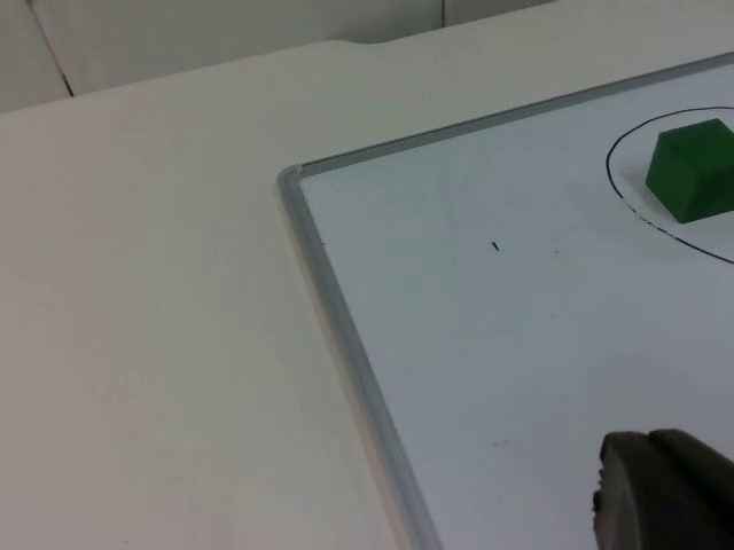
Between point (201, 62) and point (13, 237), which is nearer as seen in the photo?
point (13, 237)

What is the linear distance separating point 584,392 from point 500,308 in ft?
0.266

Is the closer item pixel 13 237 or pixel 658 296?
pixel 658 296

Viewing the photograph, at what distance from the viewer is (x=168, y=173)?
23.94 inches

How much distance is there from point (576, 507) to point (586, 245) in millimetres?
203

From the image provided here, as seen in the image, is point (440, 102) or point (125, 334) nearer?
point (125, 334)

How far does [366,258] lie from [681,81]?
34.9cm

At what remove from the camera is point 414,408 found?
436mm

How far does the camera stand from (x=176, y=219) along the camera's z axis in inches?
22.36

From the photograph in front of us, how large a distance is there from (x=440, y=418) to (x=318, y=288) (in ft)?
0.455

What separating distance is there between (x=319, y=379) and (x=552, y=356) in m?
0.151

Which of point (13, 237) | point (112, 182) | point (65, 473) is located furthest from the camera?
point (112, 182)

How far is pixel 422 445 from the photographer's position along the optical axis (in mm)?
419

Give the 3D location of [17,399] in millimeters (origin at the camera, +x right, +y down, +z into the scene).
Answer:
(-229, 72, 460)

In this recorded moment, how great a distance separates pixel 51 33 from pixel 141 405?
39.6 cm

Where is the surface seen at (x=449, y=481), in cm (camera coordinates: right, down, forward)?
(4.4, 11.1, 40.3)

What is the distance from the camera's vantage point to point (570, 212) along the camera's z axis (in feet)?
1.777

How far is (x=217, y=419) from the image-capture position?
44.1 cm

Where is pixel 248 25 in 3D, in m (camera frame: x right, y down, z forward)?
(-0.124, -0.263, 0.711)

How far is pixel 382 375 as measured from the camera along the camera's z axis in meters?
0.454

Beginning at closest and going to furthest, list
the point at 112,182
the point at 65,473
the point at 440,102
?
1. the point at 65,473
2. the point at 112,182
3. the point at 440,102

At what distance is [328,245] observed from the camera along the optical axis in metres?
0.537

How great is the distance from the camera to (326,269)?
52.0 centimetres
